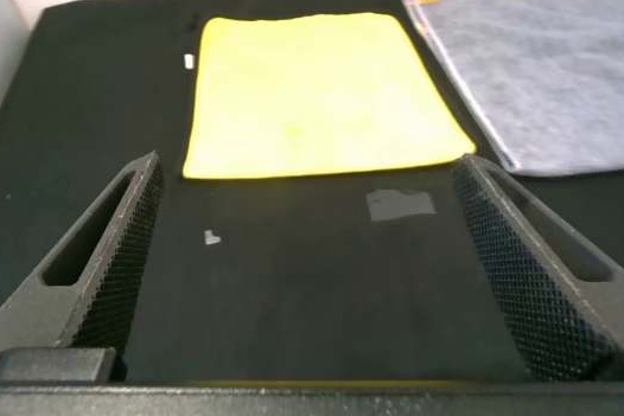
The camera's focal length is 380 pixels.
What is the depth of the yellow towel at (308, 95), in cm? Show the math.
Real size ≈ 28.5 cm
Edge pixels: (194, 99), (438, 91)
Size in the image = √((438 - 194)² + (99 - 91)²) = 244 px
Depth = focal length × real size / size in the image = 380 × 28.5 / 244 = 44.4 cm
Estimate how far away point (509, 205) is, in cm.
9.5
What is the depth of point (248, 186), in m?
0.372
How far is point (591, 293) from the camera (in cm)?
7.3
